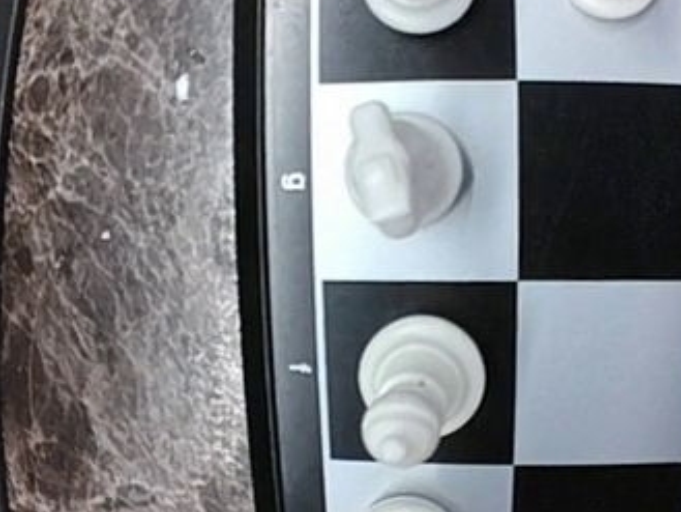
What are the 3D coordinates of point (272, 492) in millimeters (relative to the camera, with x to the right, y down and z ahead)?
(-13, 43, 124)

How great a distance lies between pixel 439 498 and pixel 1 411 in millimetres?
105

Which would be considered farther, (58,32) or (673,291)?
(58,32)

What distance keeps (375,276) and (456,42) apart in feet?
0.129

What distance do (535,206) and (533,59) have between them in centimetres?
2.3

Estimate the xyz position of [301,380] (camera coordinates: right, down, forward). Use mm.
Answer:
(-7, 21, 119)

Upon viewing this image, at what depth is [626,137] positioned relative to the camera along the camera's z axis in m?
0.103

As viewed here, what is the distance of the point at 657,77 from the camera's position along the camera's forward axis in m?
0.101

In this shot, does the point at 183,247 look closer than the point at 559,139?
No

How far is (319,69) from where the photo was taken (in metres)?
0.111

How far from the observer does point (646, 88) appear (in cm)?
10.1

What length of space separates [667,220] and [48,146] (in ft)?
0.398

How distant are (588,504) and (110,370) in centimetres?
9.9

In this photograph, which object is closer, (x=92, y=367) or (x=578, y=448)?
(x=578, y=448)

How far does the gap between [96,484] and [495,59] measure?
4.85 inches

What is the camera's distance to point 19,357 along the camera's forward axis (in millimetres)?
150

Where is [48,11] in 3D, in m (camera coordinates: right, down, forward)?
(-0.063, -0.052, 0.138)

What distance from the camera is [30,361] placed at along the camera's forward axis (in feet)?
0.491

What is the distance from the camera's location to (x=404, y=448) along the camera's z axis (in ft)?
0.265

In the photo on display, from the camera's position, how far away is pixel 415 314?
11.3cm

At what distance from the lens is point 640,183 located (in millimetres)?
103
